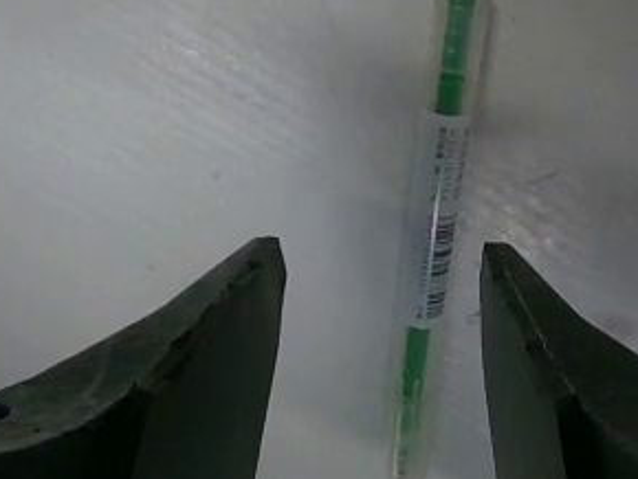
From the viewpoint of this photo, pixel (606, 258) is 7.0 in away.
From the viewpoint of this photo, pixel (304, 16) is 6.4 in away.
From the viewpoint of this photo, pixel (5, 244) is 7.8 in away.
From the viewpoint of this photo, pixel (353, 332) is 7.7 in away.
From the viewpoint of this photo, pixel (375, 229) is 7.2 in away.
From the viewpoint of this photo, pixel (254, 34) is 6.5 in away.
